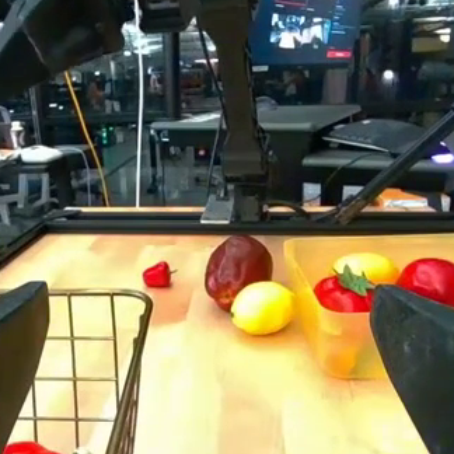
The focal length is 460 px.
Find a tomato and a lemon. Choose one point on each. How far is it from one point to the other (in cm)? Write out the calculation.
Tomato: at (436, 279), depth ~ 41.4 cm
Lemon: at (264, 300), depth ~ 44.9 cm
Difference across the image ~ 15.4 cm
Depth difference = 44.9 - 41.4 = 3.5 cm
Distance = sqrt(difference across the image**2 + depth difference**2) = sqrt(15.4**2 + 3.5**2) = 15.8 cm
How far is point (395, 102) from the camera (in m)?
3.047
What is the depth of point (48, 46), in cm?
21.5
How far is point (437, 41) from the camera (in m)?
2.922
